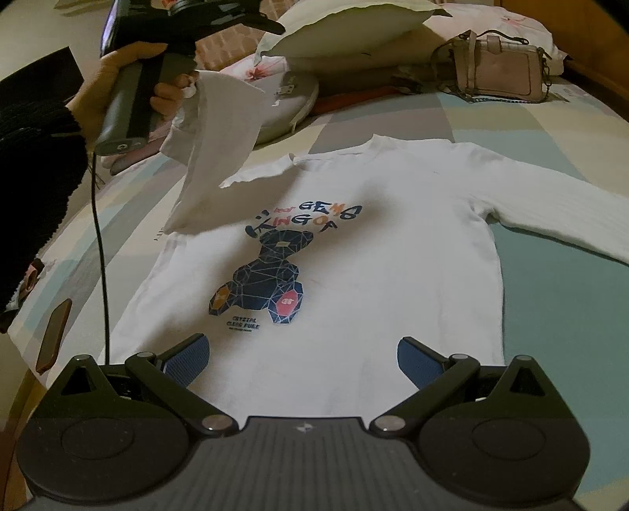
Q: Which is closer: point x=198, y=52, point x=184, y=124?
A: point x=184, y=124
Q: Camera-to-point x=318, y=57 range (mm)?
A: 595
Q: Let me know the depth of point x=282, y=354. Use mm.
A: 219
Q: Is point x=400, y=286 nearer to the point the photo was taken from than point x=333, y=261?
A: Yes
Q: Please report the distance between the lens and point x=420, y=65. Use mm.
A: 567
